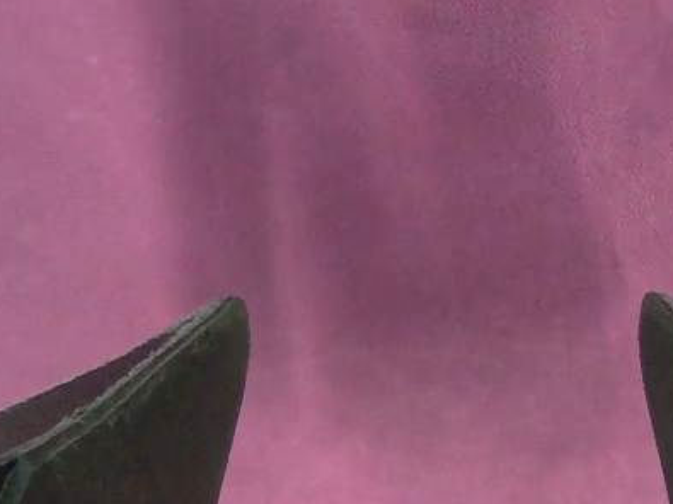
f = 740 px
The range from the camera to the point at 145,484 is 0.104 metres.
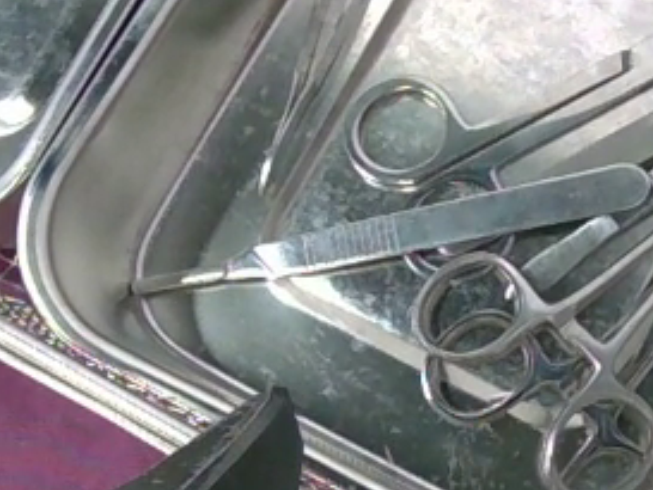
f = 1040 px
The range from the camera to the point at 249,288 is 0.260 metres.
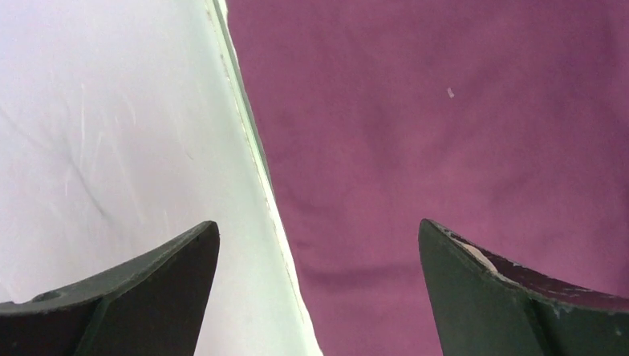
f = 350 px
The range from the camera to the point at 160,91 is 0.330 metres.
